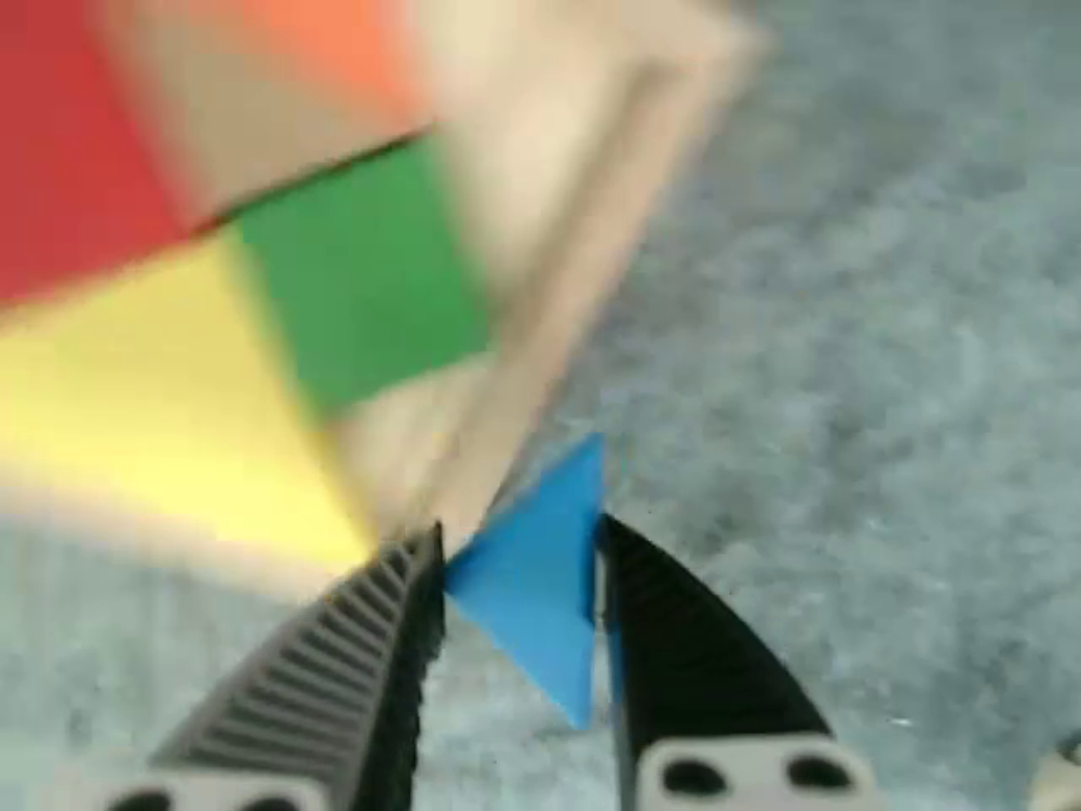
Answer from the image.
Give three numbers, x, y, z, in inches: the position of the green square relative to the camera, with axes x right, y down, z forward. (-0.9, -0.6, 4.4)
